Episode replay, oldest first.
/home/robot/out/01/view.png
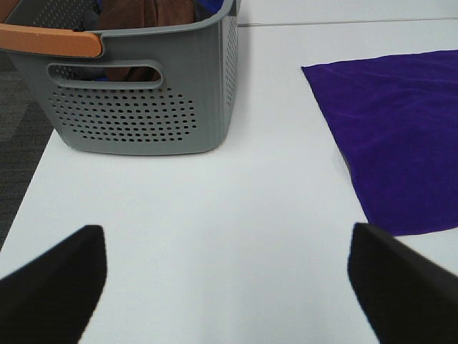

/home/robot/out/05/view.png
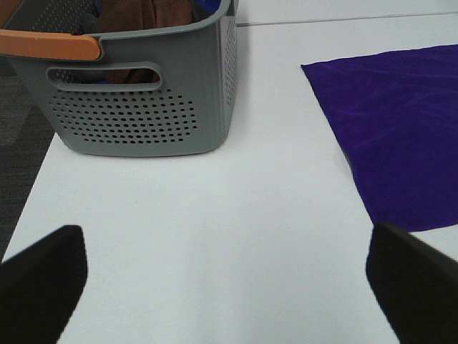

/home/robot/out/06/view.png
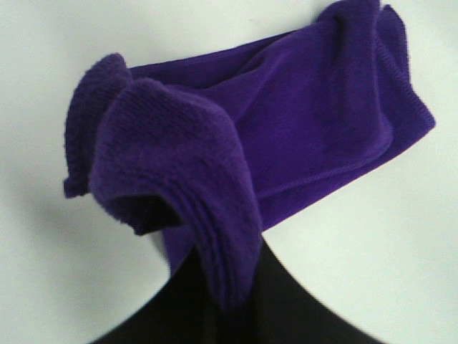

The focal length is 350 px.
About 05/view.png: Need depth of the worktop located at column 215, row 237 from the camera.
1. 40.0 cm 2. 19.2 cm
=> 1
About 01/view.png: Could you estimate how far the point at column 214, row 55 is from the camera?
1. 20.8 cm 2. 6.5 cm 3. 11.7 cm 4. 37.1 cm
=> 4
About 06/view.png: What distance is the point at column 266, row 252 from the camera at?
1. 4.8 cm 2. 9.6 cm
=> 2
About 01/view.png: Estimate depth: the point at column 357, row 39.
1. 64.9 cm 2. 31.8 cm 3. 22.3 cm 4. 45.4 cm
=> 1
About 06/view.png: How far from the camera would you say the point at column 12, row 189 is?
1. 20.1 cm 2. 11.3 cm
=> 1
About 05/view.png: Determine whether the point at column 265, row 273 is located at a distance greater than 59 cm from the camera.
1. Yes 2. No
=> 2
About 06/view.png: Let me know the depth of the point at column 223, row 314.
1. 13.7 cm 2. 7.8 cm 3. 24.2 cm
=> 2
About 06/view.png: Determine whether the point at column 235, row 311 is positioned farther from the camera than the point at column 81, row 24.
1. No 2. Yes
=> 1
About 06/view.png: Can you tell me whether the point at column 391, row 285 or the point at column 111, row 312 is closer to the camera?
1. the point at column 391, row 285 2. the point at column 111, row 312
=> 2
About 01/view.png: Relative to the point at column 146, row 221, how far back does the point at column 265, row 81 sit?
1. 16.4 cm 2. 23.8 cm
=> 1
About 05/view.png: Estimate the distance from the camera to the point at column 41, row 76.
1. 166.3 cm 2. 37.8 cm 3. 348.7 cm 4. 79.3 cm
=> 2
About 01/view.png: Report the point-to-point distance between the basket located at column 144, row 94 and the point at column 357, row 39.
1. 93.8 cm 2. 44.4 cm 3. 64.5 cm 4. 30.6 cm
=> 2
